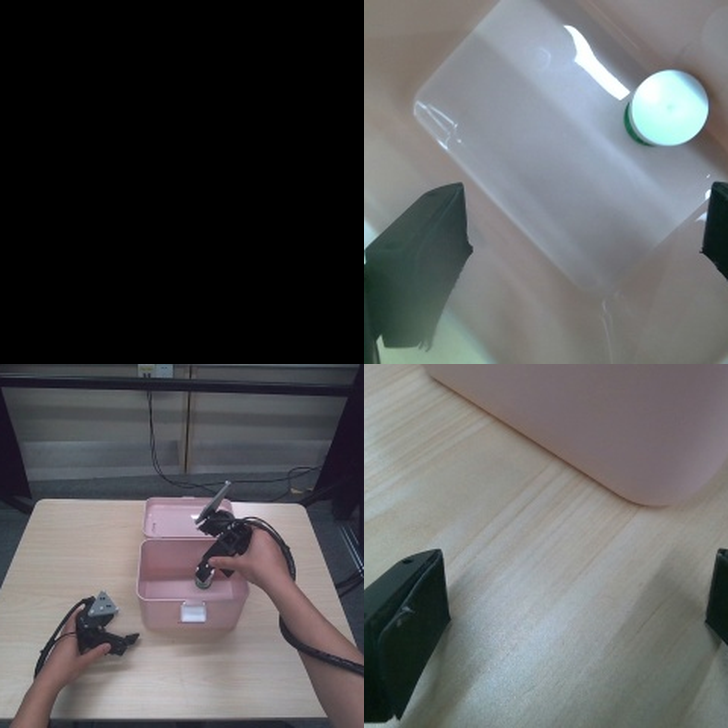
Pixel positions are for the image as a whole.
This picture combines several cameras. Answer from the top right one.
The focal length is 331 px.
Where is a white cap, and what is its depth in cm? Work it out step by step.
Location: (668, 108)
Edges: (627, 107), (707, 107)
Span in the image = 707 - 627 = 80 px
True span ≈ 4.2 cm
Depth = focal length × true span / span in the image = 331 × 4.2 / 80 = 17.4 cm
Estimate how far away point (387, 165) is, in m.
0.167
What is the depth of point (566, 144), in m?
0.237
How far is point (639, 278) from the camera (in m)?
0.233
